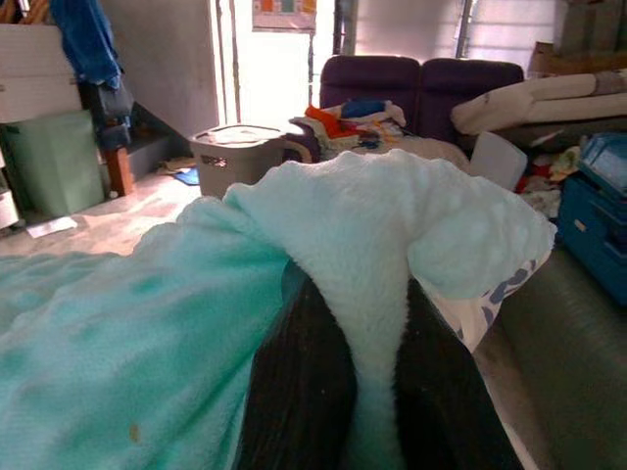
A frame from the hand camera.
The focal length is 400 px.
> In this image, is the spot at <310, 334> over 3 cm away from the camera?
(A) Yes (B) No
(A)
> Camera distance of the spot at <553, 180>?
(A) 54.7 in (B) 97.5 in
(A)
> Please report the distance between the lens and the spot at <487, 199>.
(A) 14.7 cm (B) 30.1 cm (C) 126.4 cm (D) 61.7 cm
(A)
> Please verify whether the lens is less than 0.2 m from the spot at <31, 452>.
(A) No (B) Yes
(B)
